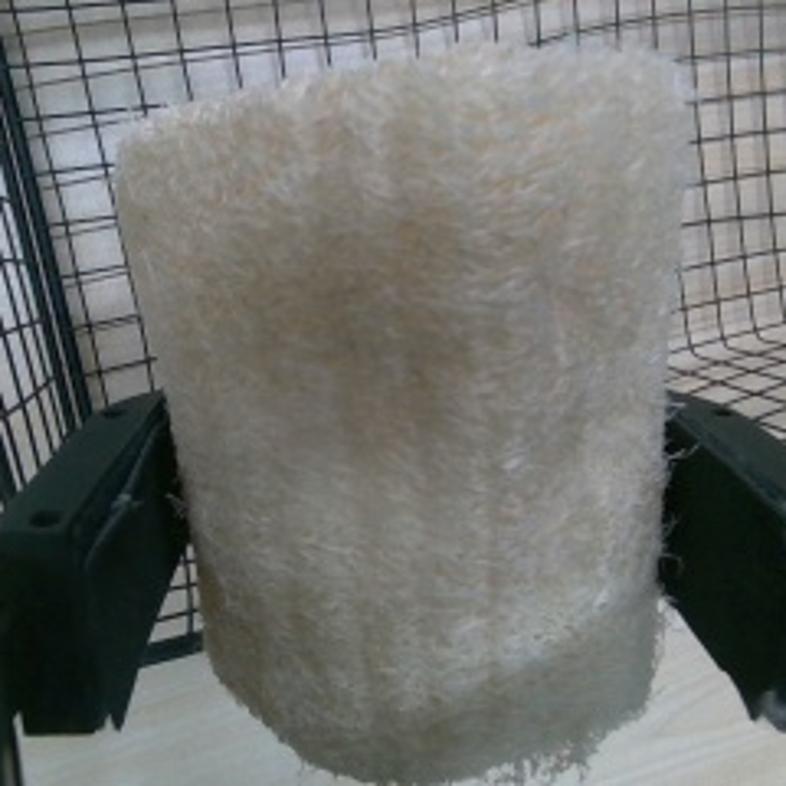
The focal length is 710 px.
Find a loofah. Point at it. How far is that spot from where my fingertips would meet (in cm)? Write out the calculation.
Where the fingertips would meet: pixel (405, 434), depth ≈ 11.2 cm
Loofah: pixel (401, 221), depth ≈ 5.9 cm
Ahead = object depth − fingertip depth = 5.9 − 11.2 = -5.3 cm
Right of the fingertips ≈ -0.5 cm
Down from the fingertips ≈ -2.1 cm
Distance = √(ahead² + right² + down²) = √((-5.3)² + (-0.5)² + (-2.1)²) = 5.7 cm
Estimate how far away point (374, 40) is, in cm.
19.7
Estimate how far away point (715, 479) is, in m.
0.079
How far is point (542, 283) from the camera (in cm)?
6.2
